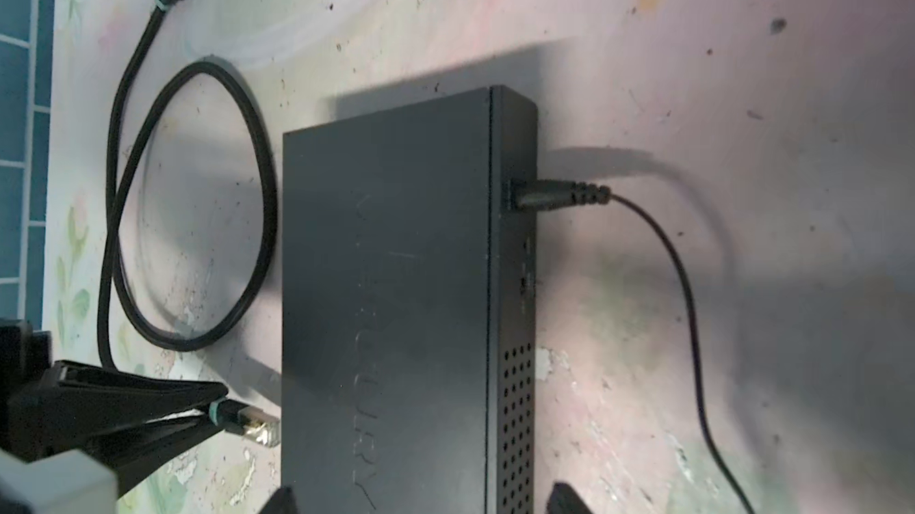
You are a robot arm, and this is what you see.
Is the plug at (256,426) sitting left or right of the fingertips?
Left, that's it.

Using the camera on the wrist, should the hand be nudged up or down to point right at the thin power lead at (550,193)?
I'd say up.

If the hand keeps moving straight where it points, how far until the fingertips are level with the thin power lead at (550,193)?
Something like 2.4 in.

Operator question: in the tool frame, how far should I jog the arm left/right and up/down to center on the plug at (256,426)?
You'd move 2.9 in to the left and 3.3 in down.

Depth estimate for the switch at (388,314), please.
6.2 in from the camera.

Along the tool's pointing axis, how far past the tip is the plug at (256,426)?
3.9 in from the fingertips.

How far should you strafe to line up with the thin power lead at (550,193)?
1.6 in to the right, more or less.

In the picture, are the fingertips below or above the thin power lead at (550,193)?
The fingertips appear below the thin power lead at (550,193) in the picture.

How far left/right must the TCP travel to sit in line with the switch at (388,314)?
Approximately 0.3 in to the left.

